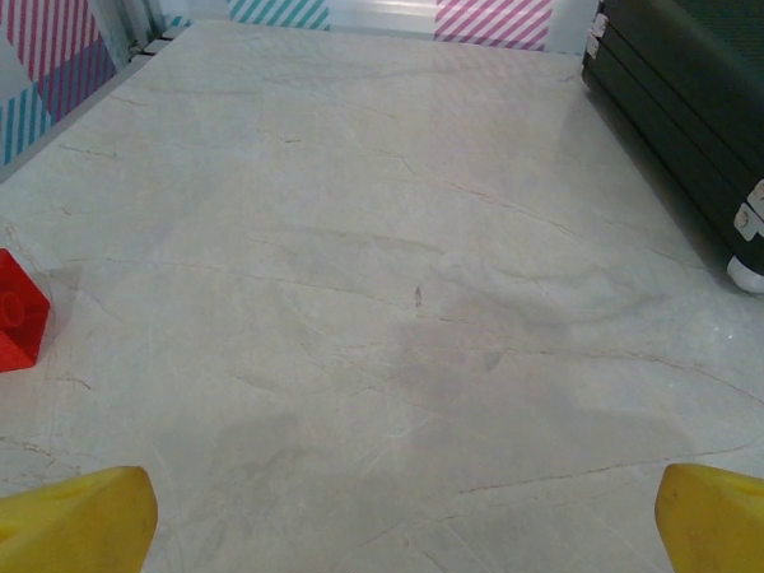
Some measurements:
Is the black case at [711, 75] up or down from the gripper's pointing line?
up

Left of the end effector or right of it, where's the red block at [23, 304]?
left

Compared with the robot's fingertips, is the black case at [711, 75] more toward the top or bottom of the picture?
top

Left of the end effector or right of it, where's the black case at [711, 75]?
right

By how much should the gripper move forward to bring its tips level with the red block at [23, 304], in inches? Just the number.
3.9

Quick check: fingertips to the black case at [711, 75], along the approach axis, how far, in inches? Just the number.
6.3

